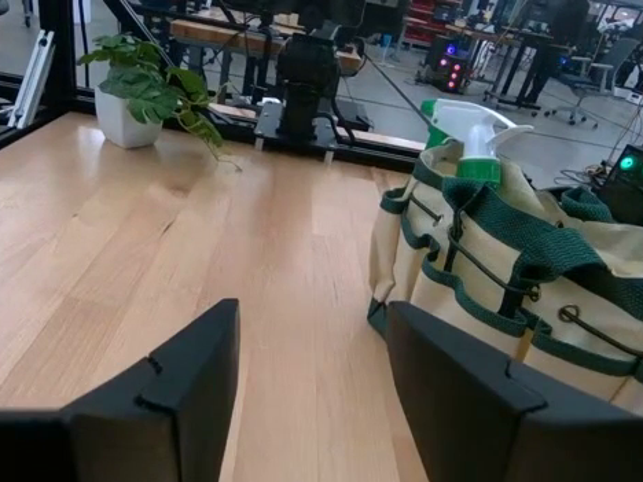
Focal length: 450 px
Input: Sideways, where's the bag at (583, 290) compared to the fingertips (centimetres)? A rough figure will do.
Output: 13 cm to the right
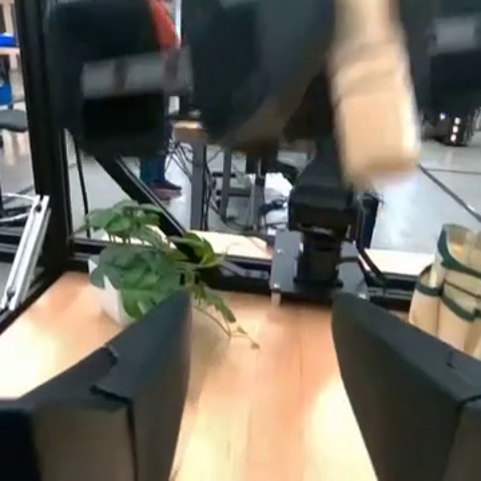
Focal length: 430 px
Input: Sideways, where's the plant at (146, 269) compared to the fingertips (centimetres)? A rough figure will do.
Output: 9 cm to the left
